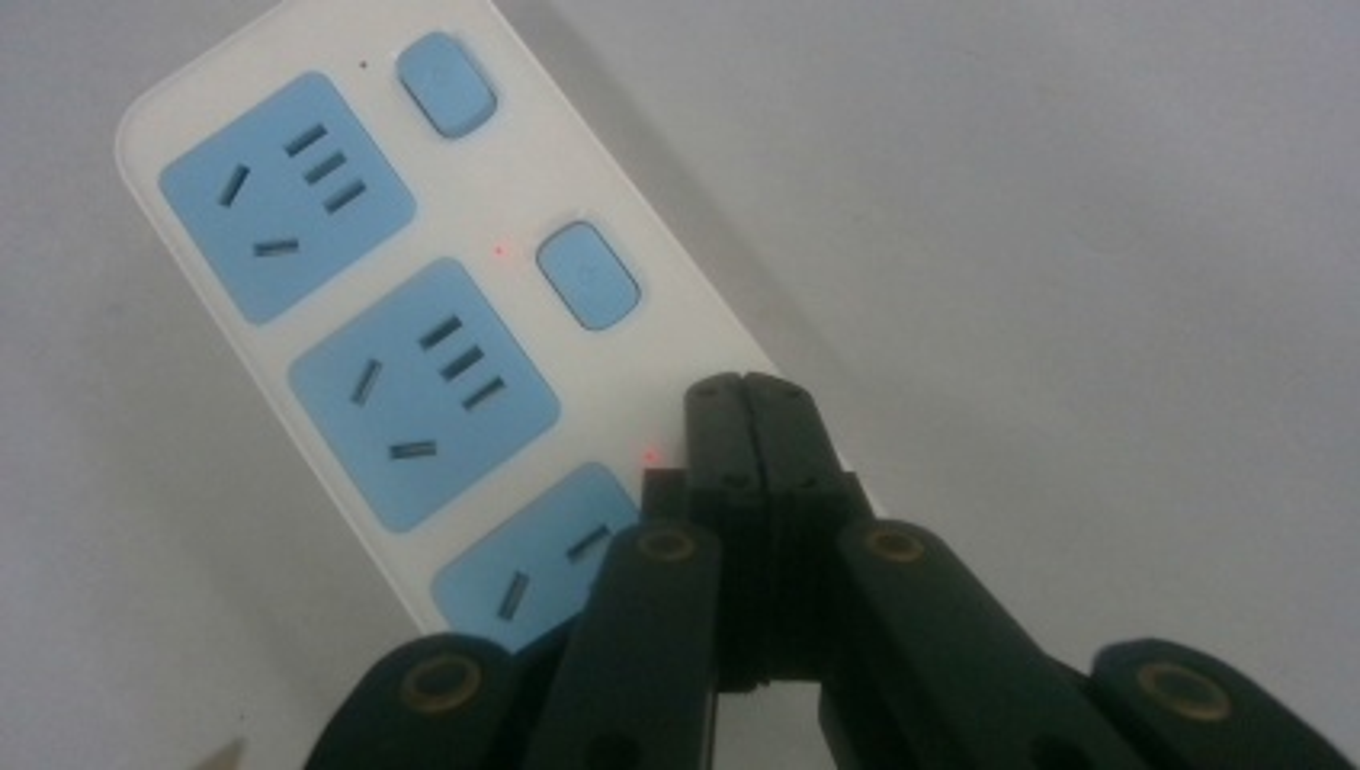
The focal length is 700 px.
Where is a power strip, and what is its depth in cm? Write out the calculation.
Position in the image: (360, 344)
Edges: (276, 410), (624, 174)
Span in pixels = √((624 − 276)² + (410 − 174)²) = 420 px
True span ≈ 6.9 cm
Depth = focal length × true span / span in pixels = 700 × 6.9 / 420 = 11.5 cm
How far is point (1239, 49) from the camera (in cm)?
14.9
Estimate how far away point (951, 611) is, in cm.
6.1
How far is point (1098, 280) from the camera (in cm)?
14.3
